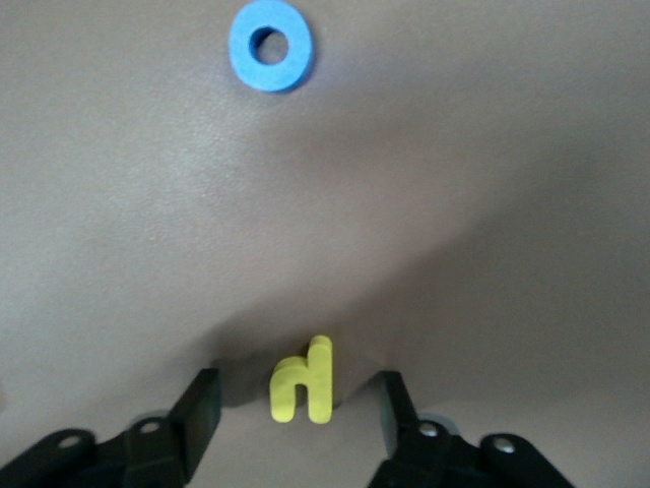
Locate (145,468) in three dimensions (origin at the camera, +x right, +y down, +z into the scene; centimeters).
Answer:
(-4.2, 5.2, 9.1)

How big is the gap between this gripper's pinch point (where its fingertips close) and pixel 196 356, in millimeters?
45

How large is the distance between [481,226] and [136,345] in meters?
0.136

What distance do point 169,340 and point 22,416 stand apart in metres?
0.078

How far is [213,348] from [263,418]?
0.118 ft

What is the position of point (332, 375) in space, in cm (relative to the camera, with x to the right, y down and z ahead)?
(0.2, 5.0, 15.1)

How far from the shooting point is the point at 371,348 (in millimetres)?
147

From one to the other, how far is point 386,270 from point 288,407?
63mm

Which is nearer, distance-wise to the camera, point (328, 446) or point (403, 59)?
point (403, 59)

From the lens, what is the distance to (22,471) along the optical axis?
95mm

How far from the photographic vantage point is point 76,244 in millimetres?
144

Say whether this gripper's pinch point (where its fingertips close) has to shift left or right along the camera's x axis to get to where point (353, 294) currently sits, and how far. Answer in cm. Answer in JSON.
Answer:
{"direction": "right", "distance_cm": 2.0}

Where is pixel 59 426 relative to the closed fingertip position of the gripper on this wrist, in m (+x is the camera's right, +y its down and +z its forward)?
(-0.103, 0.017, 0.001)

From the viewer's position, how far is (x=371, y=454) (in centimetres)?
15.9

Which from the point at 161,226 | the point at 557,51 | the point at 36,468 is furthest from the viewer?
the point at 161,226

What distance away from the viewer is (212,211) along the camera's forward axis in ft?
0.451

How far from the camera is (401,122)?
4.98 inches

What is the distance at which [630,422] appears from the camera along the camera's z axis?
148mm

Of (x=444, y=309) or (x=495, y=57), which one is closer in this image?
(x=495, y=57)

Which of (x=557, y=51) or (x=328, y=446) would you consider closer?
(x=557, y=51)

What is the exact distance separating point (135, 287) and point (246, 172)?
0.062 meters

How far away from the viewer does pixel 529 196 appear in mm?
130

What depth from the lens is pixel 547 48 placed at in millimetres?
119

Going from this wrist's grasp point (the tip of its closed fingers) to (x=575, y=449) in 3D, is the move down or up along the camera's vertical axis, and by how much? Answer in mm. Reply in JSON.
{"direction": "down", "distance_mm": 20}

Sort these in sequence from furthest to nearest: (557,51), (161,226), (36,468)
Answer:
(161,226)
(557,51)
(36,468)

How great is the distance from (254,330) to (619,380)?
13.7cm

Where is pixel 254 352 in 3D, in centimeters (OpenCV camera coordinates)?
(-2.8, 4.1, 15.1)
